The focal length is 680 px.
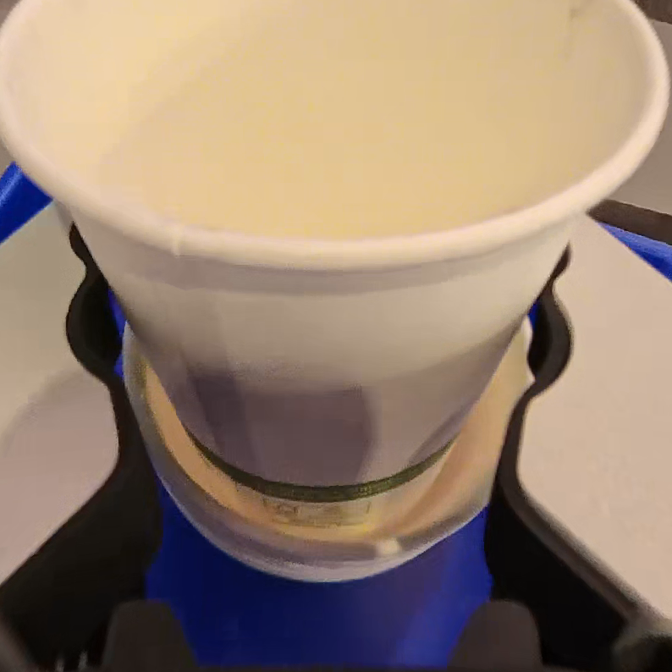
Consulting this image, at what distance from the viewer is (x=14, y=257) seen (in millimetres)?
102

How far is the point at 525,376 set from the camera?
153 millimetres

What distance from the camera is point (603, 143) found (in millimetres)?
88

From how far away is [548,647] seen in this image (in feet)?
0.25

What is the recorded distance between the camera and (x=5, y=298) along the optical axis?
3.73 inches

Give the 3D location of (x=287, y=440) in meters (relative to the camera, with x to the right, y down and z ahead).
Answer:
(-0.008, 0.015, 0.108)

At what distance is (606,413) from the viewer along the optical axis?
3.22 inches

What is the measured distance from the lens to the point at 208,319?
0.271 ft

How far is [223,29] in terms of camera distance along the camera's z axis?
11.6 cm

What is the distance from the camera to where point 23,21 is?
0.09 m

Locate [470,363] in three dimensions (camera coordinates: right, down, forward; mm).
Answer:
(19, 3, 99)
